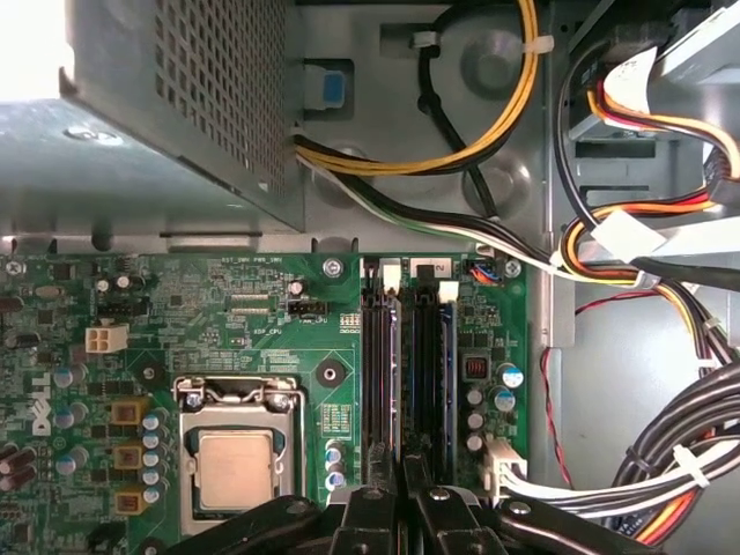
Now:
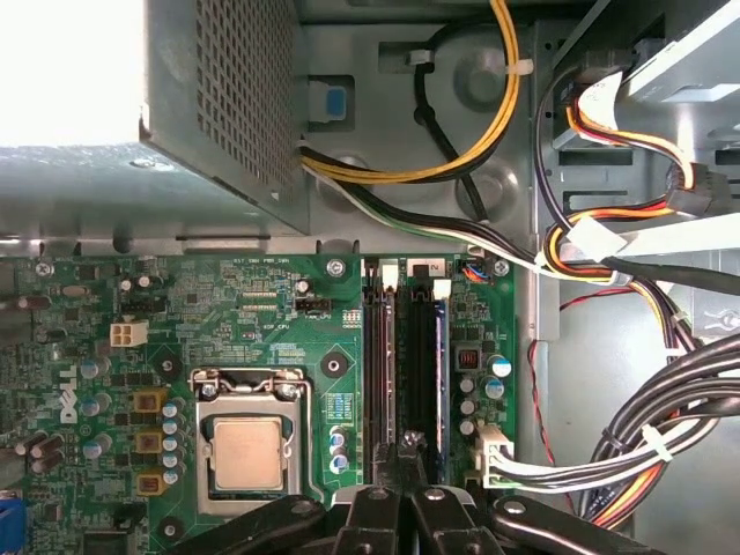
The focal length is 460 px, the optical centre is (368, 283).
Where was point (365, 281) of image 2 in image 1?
[365, 282]
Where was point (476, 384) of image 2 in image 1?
[485, 395]
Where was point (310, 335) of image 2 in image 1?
[304, 341]
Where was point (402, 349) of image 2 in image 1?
[404, 357]
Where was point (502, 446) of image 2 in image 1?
[514, 465]
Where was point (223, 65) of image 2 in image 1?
[195, 24]
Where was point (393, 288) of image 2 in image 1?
[395, 290]
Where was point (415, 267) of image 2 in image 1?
[419, 268]
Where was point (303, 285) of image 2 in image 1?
[297, 286]
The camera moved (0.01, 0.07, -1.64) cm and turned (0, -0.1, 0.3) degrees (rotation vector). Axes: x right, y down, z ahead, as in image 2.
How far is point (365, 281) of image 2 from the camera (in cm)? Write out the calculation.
In image 1: (365, 282)
Lens distortion: small
Without the rotation = (365, 282) rotated by (0, 0.1, -0.3) degrees = (366, 282)
Disparity in x = 366 - 365 = 1 px, too small to triangulate
Depth: about 20.0 cm
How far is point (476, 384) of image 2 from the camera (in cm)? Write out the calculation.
In image 1: (485, 395)
Lens distortion: small
Without the rotation = (485, 395) rotated by (0, 0.1, -0.3) degrees = (486, 394)
Disparity in x = 486 - 476 = 10 px
Pixels from centre = 486 - 368 = 118 px
Depth = (focal length * move right - pixels from centre * move ahead) / disparity = (460 * 0.01 - 118 * (-1.64)) / 10 = (4.6 - (-193.52)) / 10 = 198.12 / 10 = 19.8 cm
